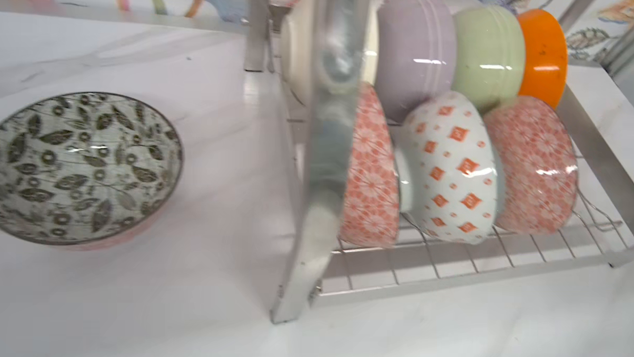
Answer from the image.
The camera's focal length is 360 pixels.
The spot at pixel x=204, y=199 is 0.000 m above the table.
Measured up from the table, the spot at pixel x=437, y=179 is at 0.109 m.
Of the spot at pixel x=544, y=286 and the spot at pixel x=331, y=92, the spot at pixel x=331, y=92 is higher.
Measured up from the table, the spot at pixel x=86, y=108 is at 0.049 m.
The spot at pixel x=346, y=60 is 0.202 m above the table.
